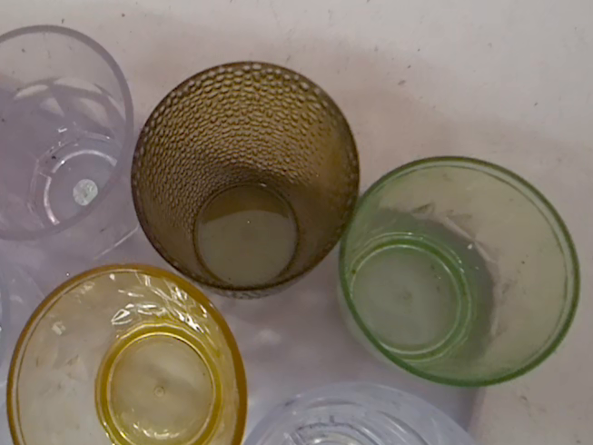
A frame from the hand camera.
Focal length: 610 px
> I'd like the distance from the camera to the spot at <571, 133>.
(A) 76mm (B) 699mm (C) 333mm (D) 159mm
(C)
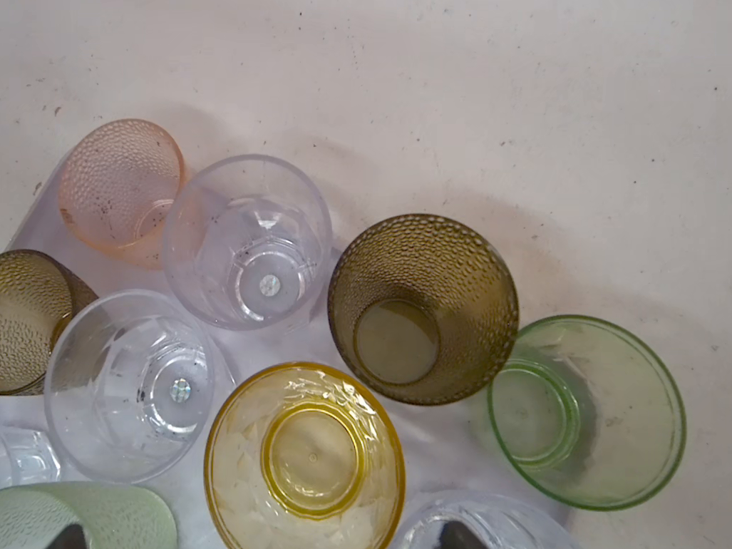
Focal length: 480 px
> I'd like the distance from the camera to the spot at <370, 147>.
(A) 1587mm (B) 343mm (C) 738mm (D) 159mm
(B)
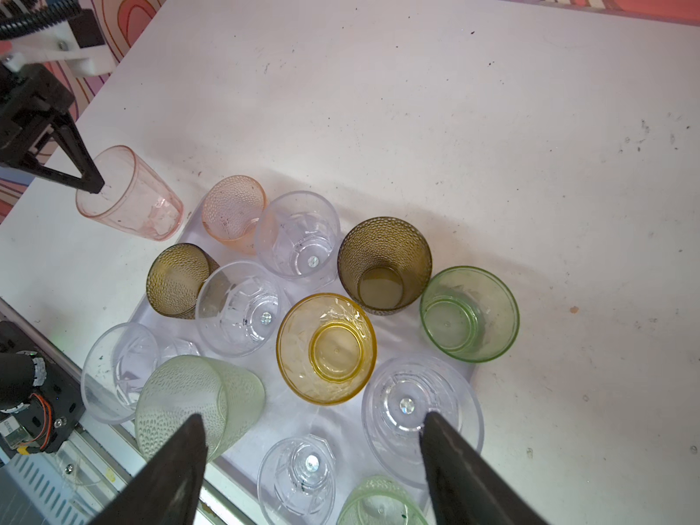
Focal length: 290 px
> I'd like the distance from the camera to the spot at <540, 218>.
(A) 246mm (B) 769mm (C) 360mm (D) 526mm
(C)
